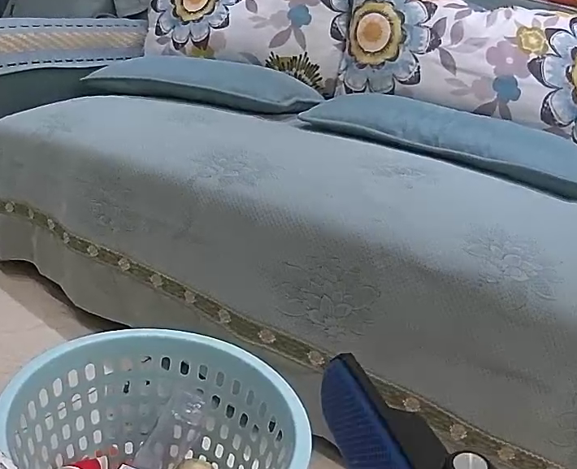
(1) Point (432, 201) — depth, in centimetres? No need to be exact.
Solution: It's roughly 73 cm from the lens.
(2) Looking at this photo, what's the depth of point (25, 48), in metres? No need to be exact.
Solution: Looks like 1.14 m.
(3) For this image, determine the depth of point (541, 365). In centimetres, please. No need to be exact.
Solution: I'd say 57 cm.
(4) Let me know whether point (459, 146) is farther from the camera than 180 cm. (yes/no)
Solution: No
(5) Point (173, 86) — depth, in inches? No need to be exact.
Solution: That's 46 in.
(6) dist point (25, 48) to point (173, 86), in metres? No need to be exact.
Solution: My estimate is 0.43 m.
